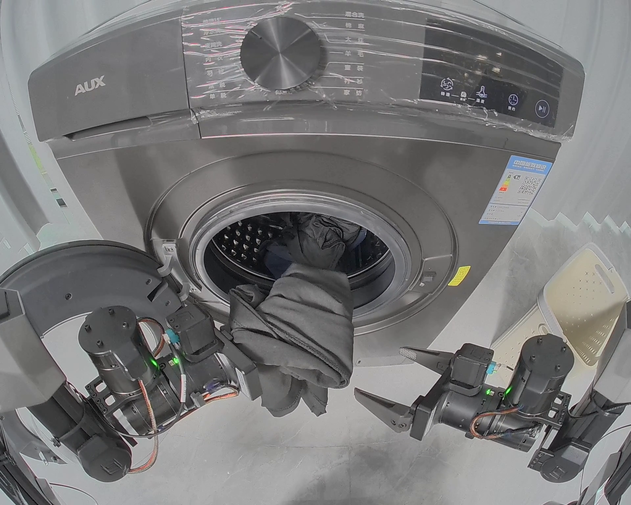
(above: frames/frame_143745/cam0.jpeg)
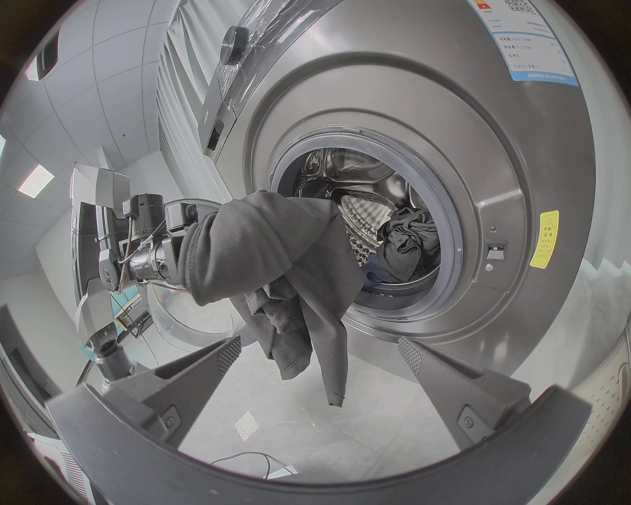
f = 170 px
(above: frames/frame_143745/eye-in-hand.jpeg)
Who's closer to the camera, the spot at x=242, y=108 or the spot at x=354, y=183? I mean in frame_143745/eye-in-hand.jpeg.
the spot at x=242, y=108

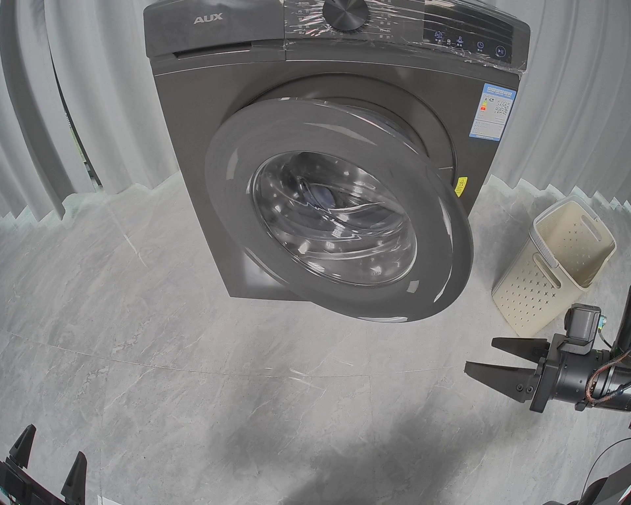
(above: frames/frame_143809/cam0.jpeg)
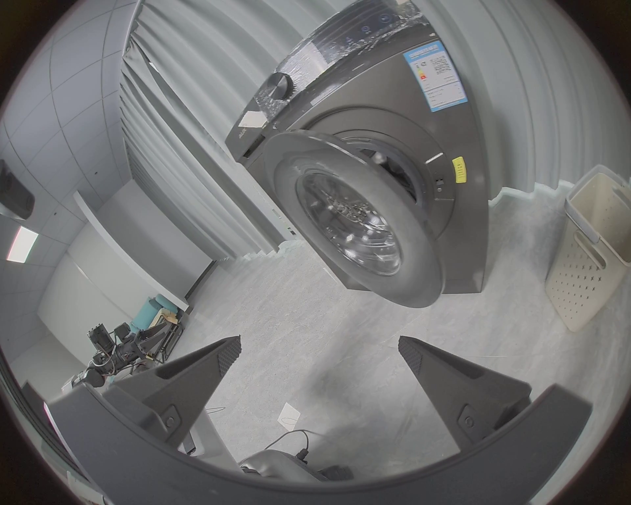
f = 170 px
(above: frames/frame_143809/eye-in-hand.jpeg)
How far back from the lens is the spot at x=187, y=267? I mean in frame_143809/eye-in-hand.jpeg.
3.122 m

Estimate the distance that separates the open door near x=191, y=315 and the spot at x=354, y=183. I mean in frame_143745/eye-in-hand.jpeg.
0.623 m

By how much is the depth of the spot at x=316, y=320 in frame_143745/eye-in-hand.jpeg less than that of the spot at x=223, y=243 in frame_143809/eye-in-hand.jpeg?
2.135 m

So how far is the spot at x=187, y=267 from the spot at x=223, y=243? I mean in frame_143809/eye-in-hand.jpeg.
1.693 m

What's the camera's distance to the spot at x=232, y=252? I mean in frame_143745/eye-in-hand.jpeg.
0.115 m

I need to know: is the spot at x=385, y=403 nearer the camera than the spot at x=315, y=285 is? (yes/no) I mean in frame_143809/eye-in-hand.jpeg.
yes

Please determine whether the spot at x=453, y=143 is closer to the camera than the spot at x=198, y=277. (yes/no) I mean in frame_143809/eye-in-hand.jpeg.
yes

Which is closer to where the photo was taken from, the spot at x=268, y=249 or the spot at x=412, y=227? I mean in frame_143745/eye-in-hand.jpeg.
the spot at x=268, y=249

